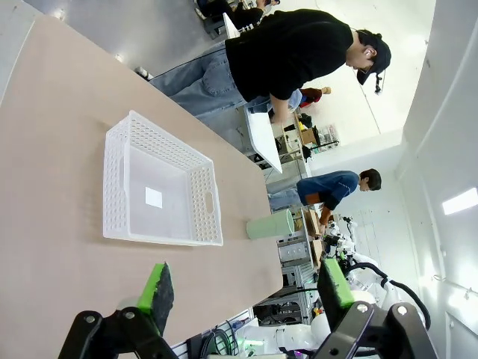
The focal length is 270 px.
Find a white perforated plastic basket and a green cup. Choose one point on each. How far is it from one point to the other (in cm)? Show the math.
White perforated plastic basket: pixel (161, 197), depth ≈ 55.8 cm
Green cup: pixel (278, 224), depth ≈ 92.4 cm
Gap in the image plane ≈ 31.9 cm
Depth gap = 92.4 − 55.8 = 36.6 cm
Total distance = √(gap in the image plane² + depth gap²) = √(31.9² + 36.6²) = 48.6 cm
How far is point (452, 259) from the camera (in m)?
2.79
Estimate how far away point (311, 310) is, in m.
2.53
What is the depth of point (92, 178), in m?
0.40
